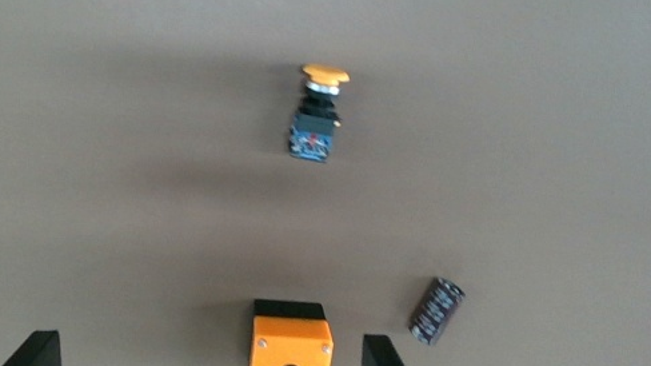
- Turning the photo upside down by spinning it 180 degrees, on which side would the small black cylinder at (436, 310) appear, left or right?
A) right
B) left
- B
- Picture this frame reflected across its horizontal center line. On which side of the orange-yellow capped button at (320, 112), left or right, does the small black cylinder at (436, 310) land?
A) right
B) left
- A
